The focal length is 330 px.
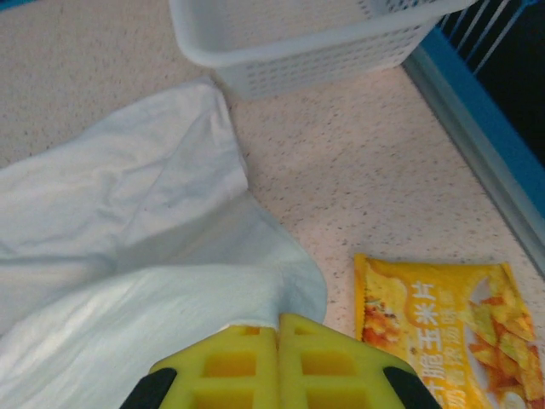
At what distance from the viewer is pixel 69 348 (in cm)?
24.1

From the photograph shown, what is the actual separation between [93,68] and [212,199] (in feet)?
0.79

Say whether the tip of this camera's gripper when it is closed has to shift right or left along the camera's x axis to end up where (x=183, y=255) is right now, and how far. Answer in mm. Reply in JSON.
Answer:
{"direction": "left", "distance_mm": 87}

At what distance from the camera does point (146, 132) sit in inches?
14.38

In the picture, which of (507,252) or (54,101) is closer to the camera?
(507,252)

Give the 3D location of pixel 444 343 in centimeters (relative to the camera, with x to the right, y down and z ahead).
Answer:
(12.6, 10.0, 24.4)

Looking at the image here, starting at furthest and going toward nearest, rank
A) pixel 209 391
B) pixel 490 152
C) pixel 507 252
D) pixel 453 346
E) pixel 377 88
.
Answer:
pixel 377 88
pixel 490 152
pixel 507 252
pixel 453 346
pixel 209 391

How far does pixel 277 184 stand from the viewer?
13.11 inches

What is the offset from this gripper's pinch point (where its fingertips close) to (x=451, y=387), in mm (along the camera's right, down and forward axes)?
(125, 92, 140)

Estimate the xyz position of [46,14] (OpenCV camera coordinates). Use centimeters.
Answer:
(-30.7, -26.0, 44.5)

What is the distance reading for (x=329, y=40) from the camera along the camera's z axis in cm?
25.9

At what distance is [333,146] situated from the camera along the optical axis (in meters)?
0.34

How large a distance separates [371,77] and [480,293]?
0.810ft

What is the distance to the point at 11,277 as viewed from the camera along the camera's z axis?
0.32 metres

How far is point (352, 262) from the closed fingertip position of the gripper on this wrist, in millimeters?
219

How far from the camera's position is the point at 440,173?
32.5 centimetres

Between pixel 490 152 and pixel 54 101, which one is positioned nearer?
pixel 490 152

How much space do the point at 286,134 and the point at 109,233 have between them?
20.5cm

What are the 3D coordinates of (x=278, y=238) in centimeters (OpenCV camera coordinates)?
(0.4, 2.8, 31.0)

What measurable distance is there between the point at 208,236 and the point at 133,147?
0.443ft

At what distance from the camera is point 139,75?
1.301 ft

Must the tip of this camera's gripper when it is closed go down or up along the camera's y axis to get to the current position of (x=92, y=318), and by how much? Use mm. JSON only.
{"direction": "down", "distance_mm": 43}

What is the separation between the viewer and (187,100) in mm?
375

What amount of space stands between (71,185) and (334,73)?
30.0 centimetres

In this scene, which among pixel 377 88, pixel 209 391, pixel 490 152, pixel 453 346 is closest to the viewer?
pixel 209 391

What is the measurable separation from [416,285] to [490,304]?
5.6 centimetres

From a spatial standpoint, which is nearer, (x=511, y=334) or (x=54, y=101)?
(x=511, y=334)
